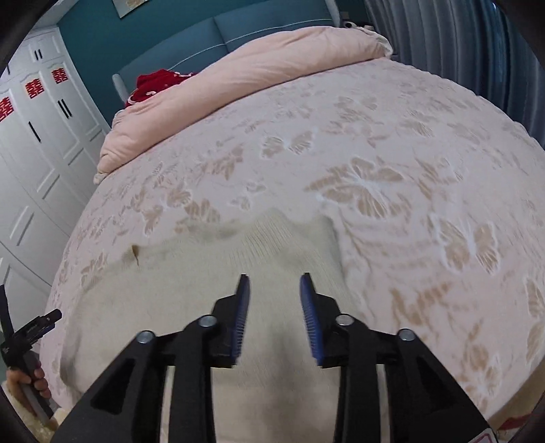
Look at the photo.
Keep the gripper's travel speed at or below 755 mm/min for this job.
Q1. Any idea how far the red garment seen at 153,83 is from the point at 368,127? Reply in plain English.
A1. About 1.253 m apart.

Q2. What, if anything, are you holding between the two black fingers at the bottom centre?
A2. Nothing is held between those fingers.

Q3. What's the camera's distance to the point at 368,127? Reply in plain English.
A3. 0.376 m, roughly.

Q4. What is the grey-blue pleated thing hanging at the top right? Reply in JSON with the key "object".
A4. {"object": "curtain"}

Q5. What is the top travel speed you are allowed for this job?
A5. 755 mm/min

Q6. I want to know how far the red garment seen at 153,83 is from the camera. Reply in plain English.
A6. Roughly 0.893 m.

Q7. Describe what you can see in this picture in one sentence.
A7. A pale khaki garment is spread on a bed with a floral sheet, with a rolled peach cover and a red cloth near the headboard, white cupboards to the left, and black gripper fingers in the foreground.

